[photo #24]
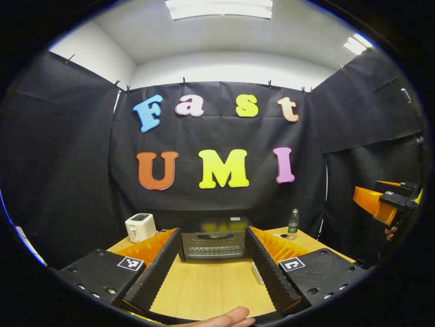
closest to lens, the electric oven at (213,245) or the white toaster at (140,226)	electric oven
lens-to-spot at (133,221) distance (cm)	59.3
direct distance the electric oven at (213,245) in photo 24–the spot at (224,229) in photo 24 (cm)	8.5
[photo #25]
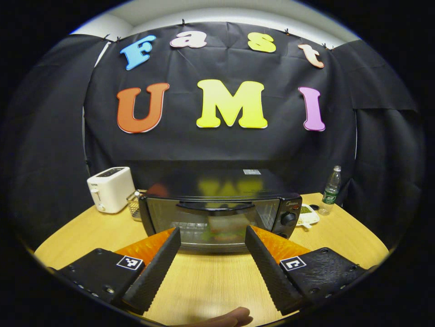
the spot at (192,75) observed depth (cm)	57.9
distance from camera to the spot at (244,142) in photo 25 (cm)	61.7
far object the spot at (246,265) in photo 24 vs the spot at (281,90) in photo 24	spot at (281,90) in photo 24
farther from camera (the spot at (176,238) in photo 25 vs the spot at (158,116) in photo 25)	spot at (158,116) in photo 25
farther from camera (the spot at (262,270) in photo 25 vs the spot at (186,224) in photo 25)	spot at (186,224) in photo 25
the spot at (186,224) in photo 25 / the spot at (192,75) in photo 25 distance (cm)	70.5
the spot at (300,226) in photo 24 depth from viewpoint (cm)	84.6
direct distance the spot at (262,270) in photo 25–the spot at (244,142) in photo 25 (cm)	58.1
